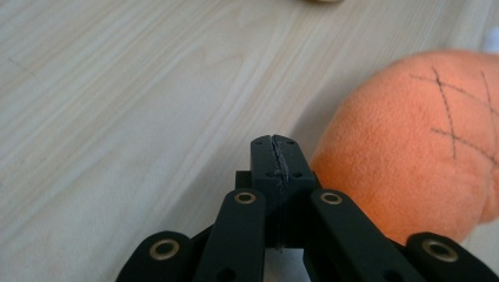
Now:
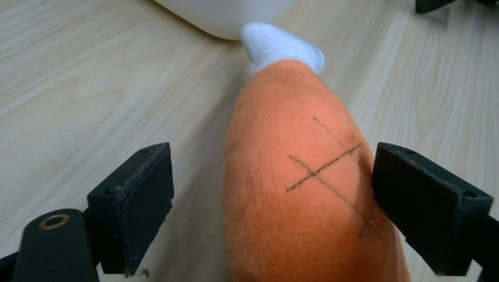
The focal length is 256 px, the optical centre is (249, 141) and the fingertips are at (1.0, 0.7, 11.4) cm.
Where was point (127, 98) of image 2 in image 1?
[246, 61]
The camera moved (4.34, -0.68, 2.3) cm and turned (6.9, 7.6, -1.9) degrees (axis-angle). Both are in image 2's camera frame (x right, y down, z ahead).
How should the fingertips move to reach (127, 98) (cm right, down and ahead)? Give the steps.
Match in image 1: (246, 61)
Lens distortion: small
With the camera's turn undone = (246, 61) rotated by (-6.9, -7.6, 1.9) degrees = (214, 93)
Shift in x = 214 - 127 = 87 px
Pixels from centre = 214 - 249 = -35 px
Depth = (focal length * move right - pixels from centre * move ahead) / shift = (256 * 4.34 - (-35) * 2.3) / 87 = (1111.04 - (-80.5)) / 87 = 1191.54 / 87 = 13.7 cm
Right of the camera = (x - centre x) * depth / focal length = (127 - 249) * 13.7 / 256 = -6.5 cm
Down from the camera = (y - centre y) * depth / focal length = (98 - 141) * 13.7 / 256 = -2.3 cm
From the fingertips = (right, down, depth) - fingertips = (-6.5, -2.3, 13.7) - (1.0, 0.7, 11.4) = (-7.5, -3.0, 2.3) cm
If I closed now, would that point be between the fingertips? no
